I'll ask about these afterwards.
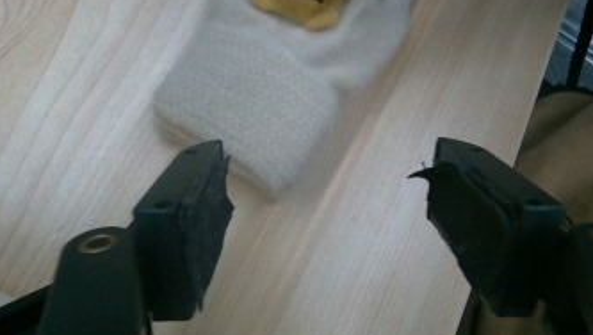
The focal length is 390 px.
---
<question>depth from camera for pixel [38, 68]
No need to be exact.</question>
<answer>19 centimetres</answer>
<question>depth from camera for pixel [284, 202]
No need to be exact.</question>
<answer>19 centimetres</answer>
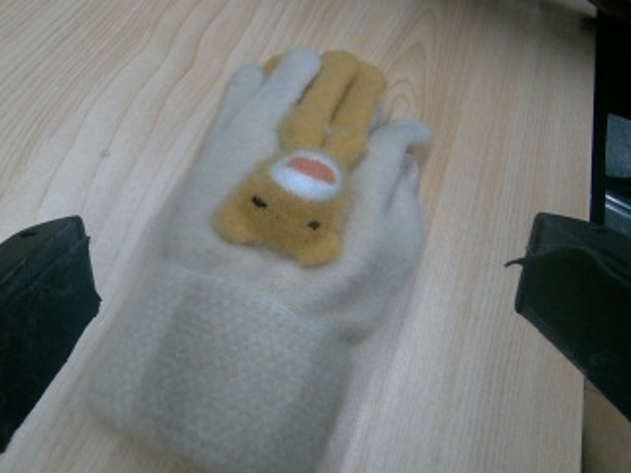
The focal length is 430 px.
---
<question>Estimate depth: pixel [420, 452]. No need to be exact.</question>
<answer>17 centimetres</answer>
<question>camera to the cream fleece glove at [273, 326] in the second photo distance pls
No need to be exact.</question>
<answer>13 centimetres</answer>
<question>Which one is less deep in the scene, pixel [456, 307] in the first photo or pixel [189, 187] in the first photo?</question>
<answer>pixel [189, 187] in the first photo</answer>
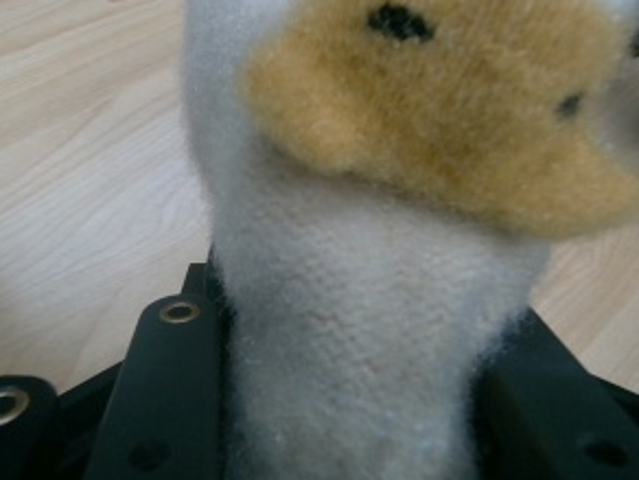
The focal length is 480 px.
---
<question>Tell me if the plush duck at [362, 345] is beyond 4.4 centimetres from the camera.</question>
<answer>yes</answer>
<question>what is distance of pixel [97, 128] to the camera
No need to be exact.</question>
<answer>25 centimetres</answer>
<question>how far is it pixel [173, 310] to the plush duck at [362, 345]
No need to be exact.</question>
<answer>4 centimetres</answer>
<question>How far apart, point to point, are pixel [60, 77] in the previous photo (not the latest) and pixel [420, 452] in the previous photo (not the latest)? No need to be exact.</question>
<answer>23 centimetres</answer>
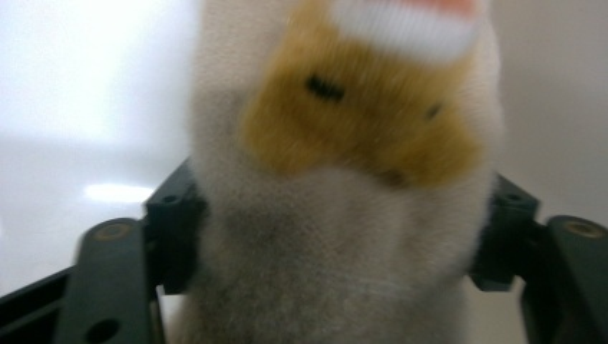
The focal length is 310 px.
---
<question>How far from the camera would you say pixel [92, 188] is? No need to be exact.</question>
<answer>12 centimetres</answer>
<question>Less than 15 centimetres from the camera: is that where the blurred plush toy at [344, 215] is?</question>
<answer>yes</answer>
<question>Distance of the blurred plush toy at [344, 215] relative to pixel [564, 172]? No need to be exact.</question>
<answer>15 centimetres</answer>
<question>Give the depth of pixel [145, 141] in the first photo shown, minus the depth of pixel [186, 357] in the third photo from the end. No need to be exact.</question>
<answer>7 centimetres</answer>
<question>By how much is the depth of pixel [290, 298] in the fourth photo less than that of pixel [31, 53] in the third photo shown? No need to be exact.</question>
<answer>18 centimetres</answer>
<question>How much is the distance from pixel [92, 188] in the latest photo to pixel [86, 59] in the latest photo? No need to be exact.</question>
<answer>5 centimetres</answer>
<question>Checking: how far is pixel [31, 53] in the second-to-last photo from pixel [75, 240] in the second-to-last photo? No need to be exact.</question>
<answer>12 centimetres</answer>
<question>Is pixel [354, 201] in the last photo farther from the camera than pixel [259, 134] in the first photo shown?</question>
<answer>no</answer>
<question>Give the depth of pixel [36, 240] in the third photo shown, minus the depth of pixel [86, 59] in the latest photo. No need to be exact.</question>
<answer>11 centimetres</answer>
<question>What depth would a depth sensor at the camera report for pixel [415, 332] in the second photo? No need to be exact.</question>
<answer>19 centimetres</answer>
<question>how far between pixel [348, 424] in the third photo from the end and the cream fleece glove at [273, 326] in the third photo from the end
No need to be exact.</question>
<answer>6 centimetres</answer>
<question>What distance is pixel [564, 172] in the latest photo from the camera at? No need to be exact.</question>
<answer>16 centimetres</answer>
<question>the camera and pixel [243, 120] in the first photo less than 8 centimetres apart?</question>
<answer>no</answer>
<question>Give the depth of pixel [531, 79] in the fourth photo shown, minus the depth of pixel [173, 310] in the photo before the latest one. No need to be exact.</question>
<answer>7 centimetres</answer>
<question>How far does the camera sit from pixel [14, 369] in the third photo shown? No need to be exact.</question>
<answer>20 centimetres</answer>
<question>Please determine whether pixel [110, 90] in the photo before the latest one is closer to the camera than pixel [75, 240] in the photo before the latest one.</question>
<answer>no</answer>
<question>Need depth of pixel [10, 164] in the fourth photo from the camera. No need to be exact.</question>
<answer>11 centimetres</answer>
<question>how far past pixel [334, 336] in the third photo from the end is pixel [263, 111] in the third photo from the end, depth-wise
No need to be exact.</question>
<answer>4 centimetres</answer>
